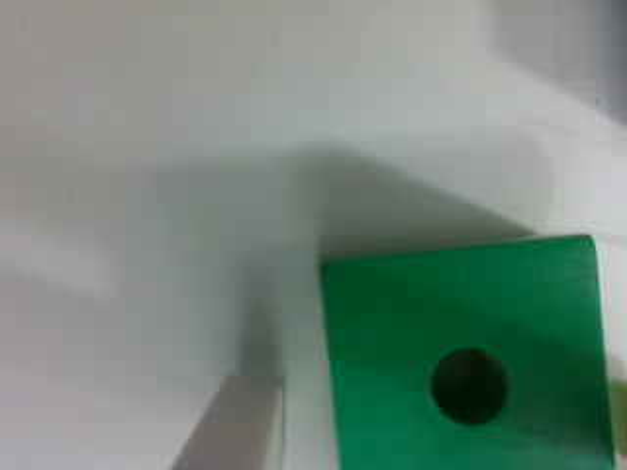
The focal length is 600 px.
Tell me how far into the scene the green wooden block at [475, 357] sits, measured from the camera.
15.2 centimetres.
